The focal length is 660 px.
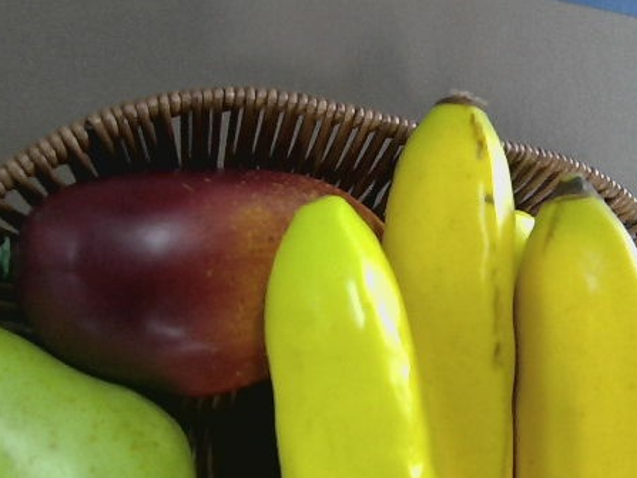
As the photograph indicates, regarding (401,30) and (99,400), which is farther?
(401,30)

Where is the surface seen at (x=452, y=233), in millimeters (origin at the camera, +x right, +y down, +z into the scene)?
(33, -1, 162)

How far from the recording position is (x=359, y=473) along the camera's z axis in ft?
0.44

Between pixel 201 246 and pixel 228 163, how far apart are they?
0.181 feet

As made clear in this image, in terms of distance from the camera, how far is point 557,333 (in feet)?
0.52

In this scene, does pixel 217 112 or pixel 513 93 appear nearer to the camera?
pixel 217 112

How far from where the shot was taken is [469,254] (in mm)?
160

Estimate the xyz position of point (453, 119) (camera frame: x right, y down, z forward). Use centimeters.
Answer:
(3.7, -3.3, 18.1)

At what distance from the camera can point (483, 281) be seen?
0.522 feet

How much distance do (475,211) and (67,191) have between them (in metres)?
0.11

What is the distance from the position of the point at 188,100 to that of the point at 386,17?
107mm

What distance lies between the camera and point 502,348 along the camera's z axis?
16.0cm

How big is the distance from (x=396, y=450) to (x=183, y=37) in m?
0.16

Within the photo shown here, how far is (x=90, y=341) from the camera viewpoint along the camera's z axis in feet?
0.53

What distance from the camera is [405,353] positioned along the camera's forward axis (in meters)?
0.14

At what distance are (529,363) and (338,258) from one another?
57 millimetres

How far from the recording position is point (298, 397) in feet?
0.46

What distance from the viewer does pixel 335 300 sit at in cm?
13.9

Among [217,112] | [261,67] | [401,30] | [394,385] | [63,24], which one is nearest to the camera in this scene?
[394,385]

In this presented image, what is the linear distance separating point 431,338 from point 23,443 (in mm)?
98

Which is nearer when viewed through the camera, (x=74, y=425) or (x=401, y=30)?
(x=74, y=425)

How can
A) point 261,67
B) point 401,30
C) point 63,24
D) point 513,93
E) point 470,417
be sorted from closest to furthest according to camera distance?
point 470,417 < point 63,24 < point 261,67 < point 401,30 < point 513,93

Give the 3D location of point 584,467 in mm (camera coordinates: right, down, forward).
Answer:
(62, 53, 152)
